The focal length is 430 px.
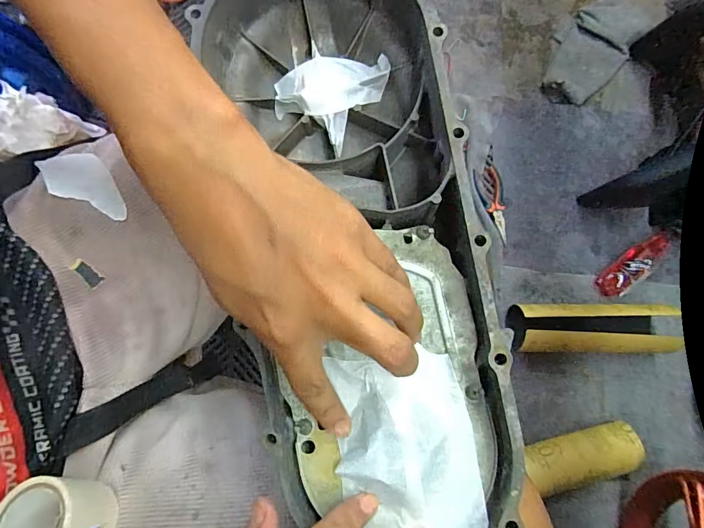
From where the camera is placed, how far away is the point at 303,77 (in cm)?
33.0

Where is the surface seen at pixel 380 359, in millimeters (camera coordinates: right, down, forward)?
(14, 47, 209)

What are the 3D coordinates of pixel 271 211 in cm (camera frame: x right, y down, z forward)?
(-3.7, -2.4, 19.4)

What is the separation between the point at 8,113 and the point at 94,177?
0.083 metres

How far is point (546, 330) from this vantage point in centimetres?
71.6

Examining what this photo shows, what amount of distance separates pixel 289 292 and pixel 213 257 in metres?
0.038

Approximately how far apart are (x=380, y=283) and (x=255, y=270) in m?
0.061

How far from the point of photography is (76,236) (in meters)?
0.341

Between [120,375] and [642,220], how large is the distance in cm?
89.8

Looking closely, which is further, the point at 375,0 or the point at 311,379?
the point at 375,0

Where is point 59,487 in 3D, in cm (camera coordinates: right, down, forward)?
(-17.8, 13.6, 26.2)

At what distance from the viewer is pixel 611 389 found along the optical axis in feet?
2.565

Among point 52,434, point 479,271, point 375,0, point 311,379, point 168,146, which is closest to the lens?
point 168,146

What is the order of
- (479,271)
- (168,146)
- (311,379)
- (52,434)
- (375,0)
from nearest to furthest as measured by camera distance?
(168,146)
(311,379)
(479,271)
(52,434)
(375,0)

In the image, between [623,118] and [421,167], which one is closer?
[421,167]

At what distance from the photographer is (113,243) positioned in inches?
13.61

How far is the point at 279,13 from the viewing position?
335 millimetres

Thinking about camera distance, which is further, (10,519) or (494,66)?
(494,66)

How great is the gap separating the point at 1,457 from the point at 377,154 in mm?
313

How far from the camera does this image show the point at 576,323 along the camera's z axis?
72.4 centimetres

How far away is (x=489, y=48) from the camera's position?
0.895 meters

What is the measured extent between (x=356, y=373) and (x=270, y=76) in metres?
0.245

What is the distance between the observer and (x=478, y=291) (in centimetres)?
25.6
